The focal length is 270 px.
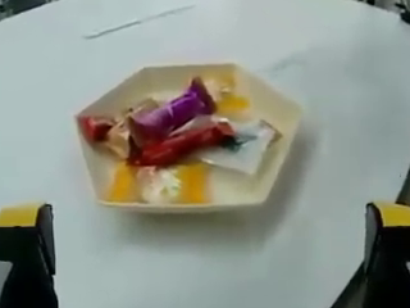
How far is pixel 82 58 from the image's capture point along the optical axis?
1.399 feet

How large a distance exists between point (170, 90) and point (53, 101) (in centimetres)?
17.1

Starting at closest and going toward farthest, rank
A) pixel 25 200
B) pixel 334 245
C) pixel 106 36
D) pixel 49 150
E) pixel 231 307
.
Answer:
pixel 231 307 < pixel 334 245 < pixel 25 200 < pixel 49 150 < pixel 106 36

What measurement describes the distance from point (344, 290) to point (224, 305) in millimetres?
83

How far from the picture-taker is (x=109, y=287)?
0.554ft

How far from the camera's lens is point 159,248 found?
194 mm

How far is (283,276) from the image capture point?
0.568 ft

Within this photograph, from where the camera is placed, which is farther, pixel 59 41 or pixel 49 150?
pixel 59 41

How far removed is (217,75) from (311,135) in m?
0.133

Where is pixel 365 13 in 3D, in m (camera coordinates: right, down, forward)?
(0.455, -0.361, 0.579)

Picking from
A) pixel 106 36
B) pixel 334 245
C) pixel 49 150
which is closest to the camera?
pixel 334 245

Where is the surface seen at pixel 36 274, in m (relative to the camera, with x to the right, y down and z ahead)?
(-0.055, 0.044, 0.072)

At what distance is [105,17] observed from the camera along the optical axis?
1.954 feet

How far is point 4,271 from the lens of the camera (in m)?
0.061

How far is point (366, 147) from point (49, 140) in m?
0.350

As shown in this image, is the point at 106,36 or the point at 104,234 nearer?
the point at 104,234

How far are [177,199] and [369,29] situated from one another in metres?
0.577

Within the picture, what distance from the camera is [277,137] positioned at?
0.258 meters

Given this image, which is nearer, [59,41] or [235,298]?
[235,298]

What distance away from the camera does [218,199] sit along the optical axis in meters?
0.211

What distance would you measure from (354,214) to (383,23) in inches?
23.51

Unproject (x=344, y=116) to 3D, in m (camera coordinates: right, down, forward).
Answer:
(0.164, -0.038, 0.288)

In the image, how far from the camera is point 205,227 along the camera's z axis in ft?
0.675
